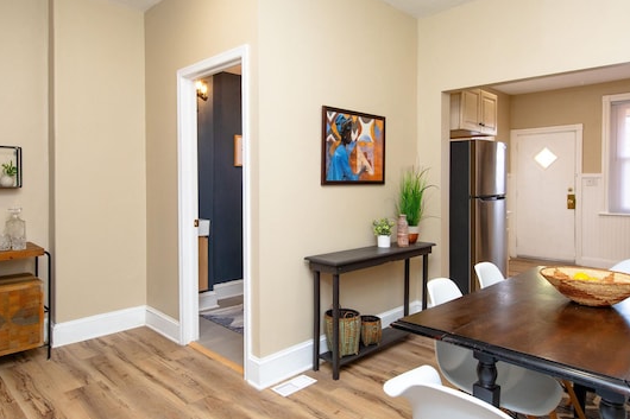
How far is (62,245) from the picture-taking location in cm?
325

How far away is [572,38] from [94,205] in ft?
12.6

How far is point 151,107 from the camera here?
359 centimetres

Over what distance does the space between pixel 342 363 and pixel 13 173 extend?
2.76 m

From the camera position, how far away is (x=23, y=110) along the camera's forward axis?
125 inches

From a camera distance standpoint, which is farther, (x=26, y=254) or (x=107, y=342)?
(x=107, y=342)

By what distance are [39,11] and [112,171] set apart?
1.34 metres

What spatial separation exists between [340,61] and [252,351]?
6.96ft

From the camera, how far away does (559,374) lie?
1.26 meters

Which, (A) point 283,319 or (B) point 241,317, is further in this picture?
(B) point 241,317

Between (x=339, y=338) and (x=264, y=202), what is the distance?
104 cm

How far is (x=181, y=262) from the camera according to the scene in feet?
10.9

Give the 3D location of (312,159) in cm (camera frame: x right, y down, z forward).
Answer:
(-2, -35, 296)

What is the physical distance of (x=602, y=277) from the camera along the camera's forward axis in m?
1.91

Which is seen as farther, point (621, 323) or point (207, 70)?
point (207, 70)

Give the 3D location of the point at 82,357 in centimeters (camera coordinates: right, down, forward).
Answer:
(-168, 107, 305)

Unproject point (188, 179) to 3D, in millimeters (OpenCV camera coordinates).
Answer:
(-994, -234, 3305)

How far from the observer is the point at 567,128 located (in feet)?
21.0

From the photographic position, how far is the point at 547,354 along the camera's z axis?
133cm

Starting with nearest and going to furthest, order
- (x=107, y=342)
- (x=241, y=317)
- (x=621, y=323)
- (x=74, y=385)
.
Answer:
(x=621, y=323), (x=74, y=385), (x=107, y=342), (x=241, y=317)

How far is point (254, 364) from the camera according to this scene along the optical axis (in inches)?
106

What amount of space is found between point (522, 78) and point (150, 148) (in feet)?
10.2

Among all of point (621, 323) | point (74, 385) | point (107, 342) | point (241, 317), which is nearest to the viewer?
point (621, 323)
